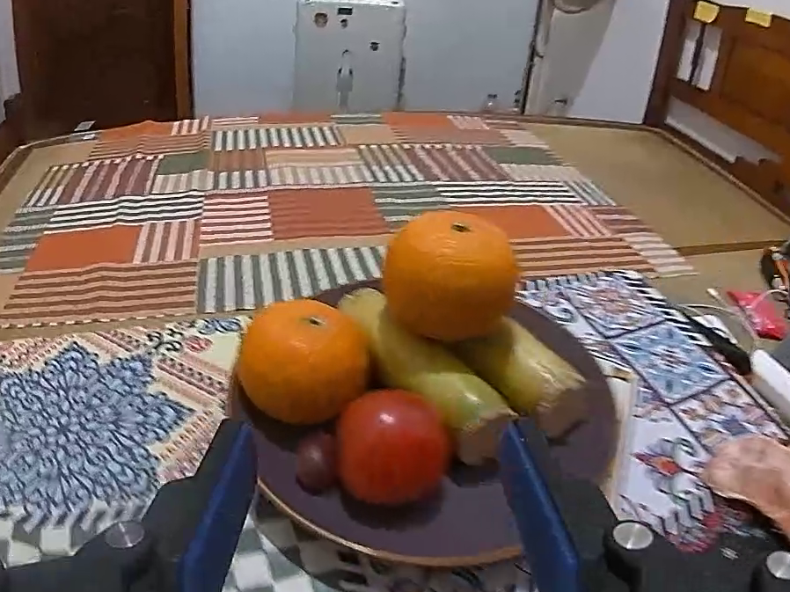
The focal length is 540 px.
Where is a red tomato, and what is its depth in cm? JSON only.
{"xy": [394, 448], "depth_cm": 20.3}
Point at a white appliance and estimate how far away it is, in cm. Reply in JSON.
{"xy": [350, 47], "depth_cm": 165.0}
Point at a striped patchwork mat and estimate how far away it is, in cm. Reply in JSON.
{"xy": [293, 201], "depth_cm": 89.6}
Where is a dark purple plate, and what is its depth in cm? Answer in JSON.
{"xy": [434, 531], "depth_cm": 20.7}
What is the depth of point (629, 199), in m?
1.051
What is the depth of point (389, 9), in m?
1.588
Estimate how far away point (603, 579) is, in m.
0.068
